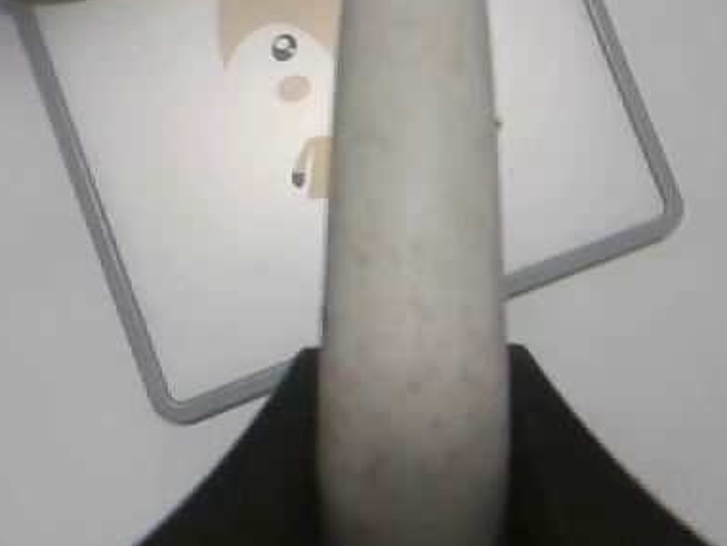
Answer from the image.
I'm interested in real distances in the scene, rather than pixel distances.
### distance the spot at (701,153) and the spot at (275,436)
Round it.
0.32 m

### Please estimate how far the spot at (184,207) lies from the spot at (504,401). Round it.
0.30 m

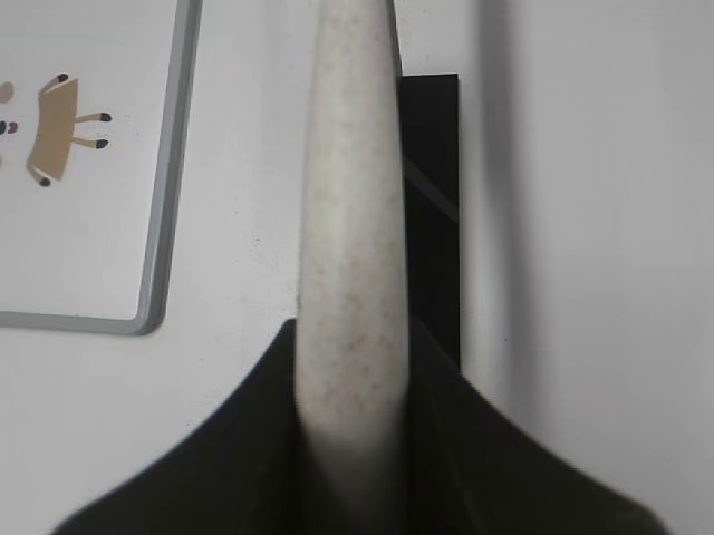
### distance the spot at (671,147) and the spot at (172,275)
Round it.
0.27 m

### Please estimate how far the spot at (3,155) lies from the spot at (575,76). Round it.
0.32 m

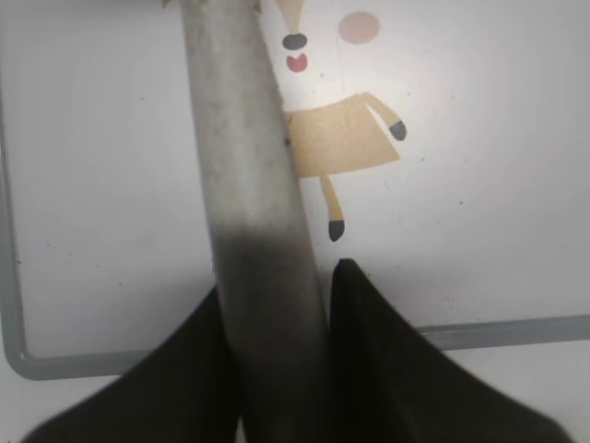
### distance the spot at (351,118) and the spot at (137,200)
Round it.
0.08 m

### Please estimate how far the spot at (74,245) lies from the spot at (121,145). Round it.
0.04 m

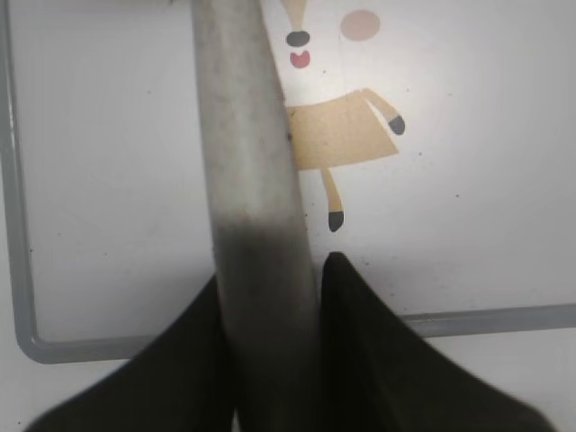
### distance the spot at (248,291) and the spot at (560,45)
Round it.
0.13 m

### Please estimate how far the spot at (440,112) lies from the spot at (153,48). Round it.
0.10 m

